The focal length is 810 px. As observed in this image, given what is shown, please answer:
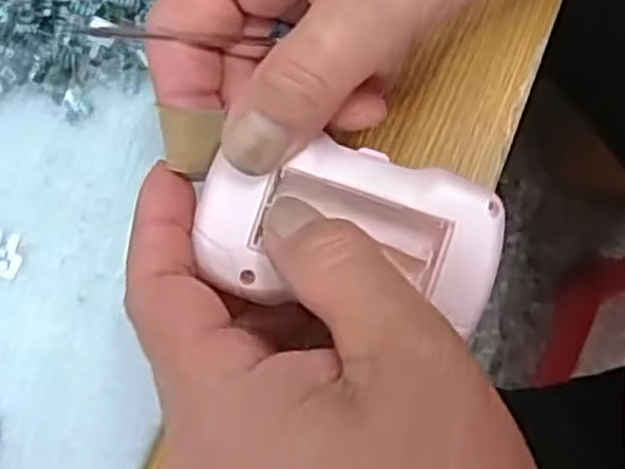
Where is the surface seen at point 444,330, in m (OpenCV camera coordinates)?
(0.031, 0.022, 0.194)

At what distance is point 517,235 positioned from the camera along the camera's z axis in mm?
1024

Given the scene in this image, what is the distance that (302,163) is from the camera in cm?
22.4

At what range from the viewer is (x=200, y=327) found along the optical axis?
0.20m

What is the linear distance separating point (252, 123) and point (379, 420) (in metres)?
0.08

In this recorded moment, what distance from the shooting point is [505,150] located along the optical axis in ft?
0.95

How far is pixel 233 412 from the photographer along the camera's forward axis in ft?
0.61

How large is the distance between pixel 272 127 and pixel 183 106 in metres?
0.04

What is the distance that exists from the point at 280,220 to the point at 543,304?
33.71 inches

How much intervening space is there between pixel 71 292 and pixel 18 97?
0.249 feet

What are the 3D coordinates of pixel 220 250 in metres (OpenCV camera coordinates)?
(-0.026, 0.004, 0.228)

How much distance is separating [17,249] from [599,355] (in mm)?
873

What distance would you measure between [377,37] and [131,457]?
15.2 cm

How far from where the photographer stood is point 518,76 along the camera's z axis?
0.970 ft

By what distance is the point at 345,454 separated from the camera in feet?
0.58

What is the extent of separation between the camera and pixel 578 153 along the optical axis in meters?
0.89

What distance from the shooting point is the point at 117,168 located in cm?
28.7

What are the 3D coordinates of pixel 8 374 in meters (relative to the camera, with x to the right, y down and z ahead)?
(-0.098, 0.044, 0.270)
